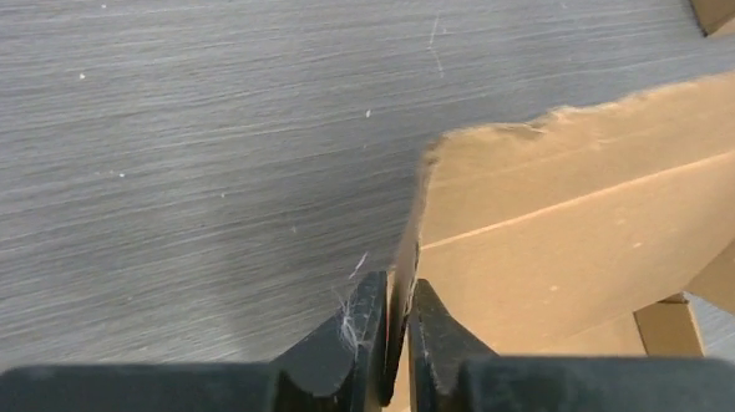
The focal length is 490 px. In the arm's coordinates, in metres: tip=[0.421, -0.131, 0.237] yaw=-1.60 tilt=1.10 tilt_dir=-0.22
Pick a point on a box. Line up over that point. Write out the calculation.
Box: pixel (563, 230)
Where the gripper would land: (287, 298)
Offset right in the image ~ 0.085 m
Offset up in the image ~ 0.025 m
Image right, in the arm's axes = (cos(yaw), sin(yaw)) = (cos(-1.60), sin(-1.60)) = (-0.029, -1.000)
Image up, in the arm's axes = (-sin(yaw), cos(yaw)) = (1.000, -0.029)
Move = offset right * image right + offset up * image up = 0.085 * (-0.029, -1.000) + 0.025 * (1.000, -0.029) = (0.023, -0.086) m
Goal = tip + move = (0.421, -0.131) + (0.023, -0.086) = (0.444, -0.217) m
Distance to move = sqrt(0.023**2 + (-0.086)**2) = 0.089 m
Already lined up (within 0.02 m)? 0.089 >= 0.02, so no
